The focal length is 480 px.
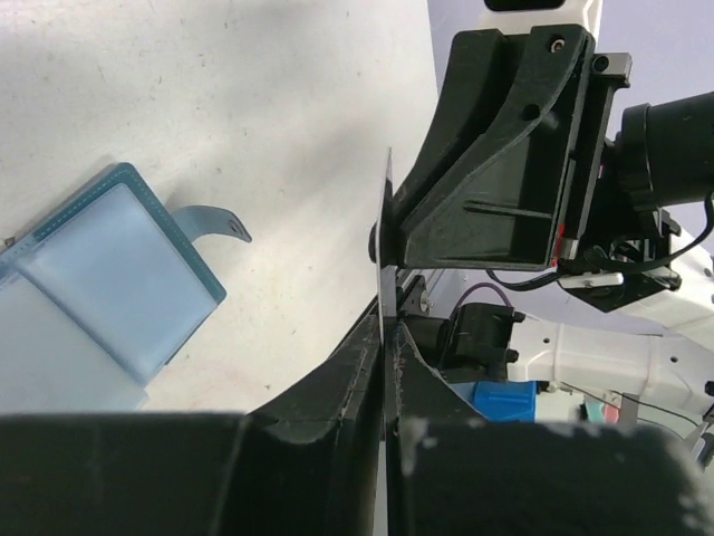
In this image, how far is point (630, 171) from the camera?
24.7 centimetres

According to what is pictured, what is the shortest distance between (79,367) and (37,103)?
0.124 metres

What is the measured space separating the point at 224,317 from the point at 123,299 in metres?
0.090

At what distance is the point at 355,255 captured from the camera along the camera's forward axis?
19.75 inches

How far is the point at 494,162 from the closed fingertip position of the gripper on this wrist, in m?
0.077

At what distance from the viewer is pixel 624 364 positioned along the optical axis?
1.460 feet

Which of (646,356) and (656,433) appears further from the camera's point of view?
(646,356)

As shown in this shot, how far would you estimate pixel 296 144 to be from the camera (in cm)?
40.2

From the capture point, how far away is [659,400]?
438 millimetres

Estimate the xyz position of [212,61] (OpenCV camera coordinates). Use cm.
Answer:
(-9.2, -13.2, 32.0)

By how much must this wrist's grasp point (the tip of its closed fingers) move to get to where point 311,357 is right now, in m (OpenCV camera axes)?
(-0.049, 0.063, 0.293)

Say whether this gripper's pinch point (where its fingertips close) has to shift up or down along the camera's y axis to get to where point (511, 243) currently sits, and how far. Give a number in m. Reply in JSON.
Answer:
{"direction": "up", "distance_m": 0.029}

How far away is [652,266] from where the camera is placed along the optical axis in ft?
0.968

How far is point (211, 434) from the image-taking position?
0.109 ft

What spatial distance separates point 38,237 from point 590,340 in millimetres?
461

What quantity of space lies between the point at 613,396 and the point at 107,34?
52.6 cm

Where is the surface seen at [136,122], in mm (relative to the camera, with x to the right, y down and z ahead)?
(-120, -80, 276)

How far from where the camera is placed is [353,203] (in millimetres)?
491

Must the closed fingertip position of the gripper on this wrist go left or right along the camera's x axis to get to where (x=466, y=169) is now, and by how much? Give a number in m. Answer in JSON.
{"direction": "right", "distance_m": 0.031}

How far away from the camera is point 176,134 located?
0.983ft

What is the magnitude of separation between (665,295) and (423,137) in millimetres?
400

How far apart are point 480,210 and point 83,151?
0.199 m

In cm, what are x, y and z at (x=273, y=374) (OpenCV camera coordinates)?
(-6.6, 8.6, 39.6)

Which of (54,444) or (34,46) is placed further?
(34,46)

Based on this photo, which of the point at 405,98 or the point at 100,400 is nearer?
the point at 100,400

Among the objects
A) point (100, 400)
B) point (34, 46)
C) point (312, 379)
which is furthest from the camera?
point (100, 400)

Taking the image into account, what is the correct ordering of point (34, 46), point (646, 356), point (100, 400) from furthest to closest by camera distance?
1. point (646, 356)
2. point (100, 400)
3. point (34, 46)
